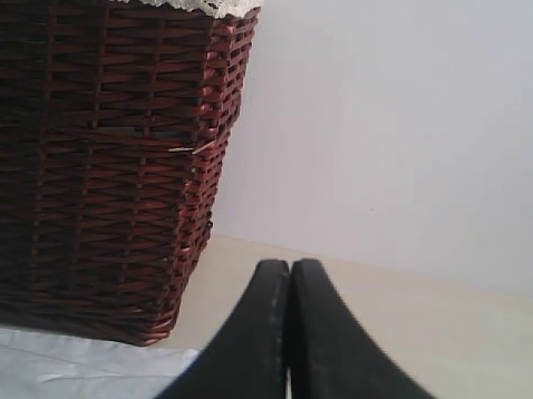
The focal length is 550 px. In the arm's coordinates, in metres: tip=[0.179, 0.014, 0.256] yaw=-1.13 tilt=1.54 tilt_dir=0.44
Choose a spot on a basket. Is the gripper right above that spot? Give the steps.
Basket: at (86, 112)
Where the gripper would land: below the image
Gap right in the image ≈ -0.142 m
Gap up in the image ≈ 0.318 m
Image right, in the arm's axes = (cos(yaw), sin(yaw)) = (cos(-1.13), sin(-1.13)) = (0.427, -0.904)
Image up, in the arm's axes = (-sin(yaw), cos(yaw)) = (0.904, 0.427)
Move = gap right · image right + gap up · image up = -0.142 · (0.427, -0.904) + 0.318 · (0.904, 0.427) = (0.227, 0.264) m
Goal = tip + move = (0.179, 0.014) + (0.227, 0.264) = (0.406, 0.278) m
Length of the move = √(0.227² + 0.264²) = 0.348 m
Lined up (within 0.02 m)? 0.348 ≥ 0.02, so no
